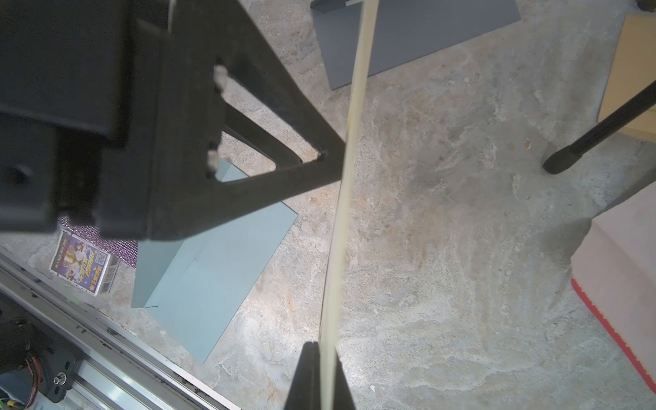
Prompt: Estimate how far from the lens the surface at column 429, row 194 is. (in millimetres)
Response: Approximately 281 millimetres.

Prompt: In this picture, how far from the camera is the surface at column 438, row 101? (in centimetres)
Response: Around 29.2 centimetres.

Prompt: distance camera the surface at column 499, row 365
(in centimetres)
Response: Somewhere near 25.3 centimetres.

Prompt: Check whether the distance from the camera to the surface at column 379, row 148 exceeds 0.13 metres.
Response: Yes.

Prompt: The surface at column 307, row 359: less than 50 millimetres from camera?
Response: No.

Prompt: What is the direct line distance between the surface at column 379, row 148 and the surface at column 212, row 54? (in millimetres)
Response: roughly 251 millimetres

